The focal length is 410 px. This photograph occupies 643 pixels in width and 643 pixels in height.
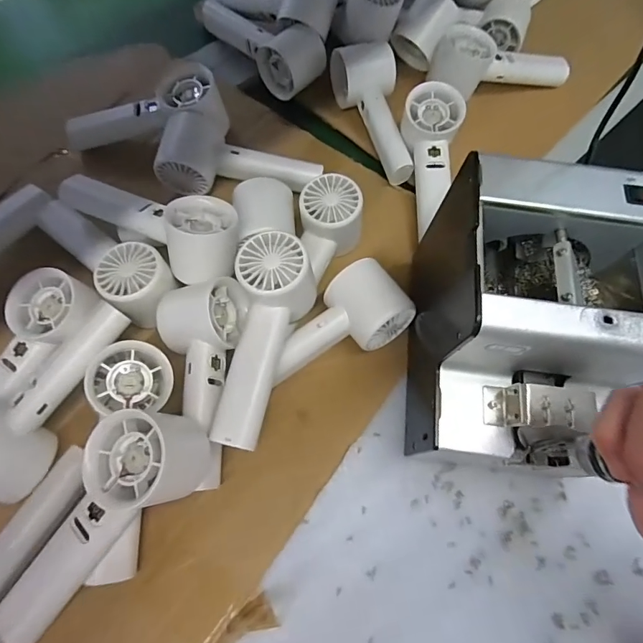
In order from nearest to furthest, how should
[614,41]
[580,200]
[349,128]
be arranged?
1. [580,200]
2. [349,128]
3. [614,41]

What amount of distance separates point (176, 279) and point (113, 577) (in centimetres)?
22.1

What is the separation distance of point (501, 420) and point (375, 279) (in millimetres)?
137

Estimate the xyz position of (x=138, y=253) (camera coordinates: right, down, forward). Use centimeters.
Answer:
(-14.9, -5.5, 33.5)

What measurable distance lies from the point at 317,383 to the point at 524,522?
189mm

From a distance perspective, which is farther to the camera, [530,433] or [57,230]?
[57,230]

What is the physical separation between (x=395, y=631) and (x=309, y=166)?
1.277ft

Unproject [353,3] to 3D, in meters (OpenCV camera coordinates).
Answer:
(0.033, -0.328, 0.429)

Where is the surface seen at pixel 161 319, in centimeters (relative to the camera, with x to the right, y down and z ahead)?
(-12.8, -0.1, 32.7)

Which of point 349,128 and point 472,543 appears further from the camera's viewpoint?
point 349,128

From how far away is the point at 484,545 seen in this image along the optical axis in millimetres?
311

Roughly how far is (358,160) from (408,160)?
5.8cm

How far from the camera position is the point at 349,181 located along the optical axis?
365 mm

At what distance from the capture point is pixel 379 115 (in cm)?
42.8

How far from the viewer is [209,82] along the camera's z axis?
398 mm

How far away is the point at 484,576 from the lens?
0.305 metres

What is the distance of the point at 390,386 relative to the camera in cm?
35.0

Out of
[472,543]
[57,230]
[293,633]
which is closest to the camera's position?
[293,633]

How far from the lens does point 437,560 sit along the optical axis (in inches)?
12.05

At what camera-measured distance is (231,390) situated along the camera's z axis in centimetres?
29.6

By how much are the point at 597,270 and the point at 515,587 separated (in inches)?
9.34

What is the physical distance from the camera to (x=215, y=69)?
0.485m
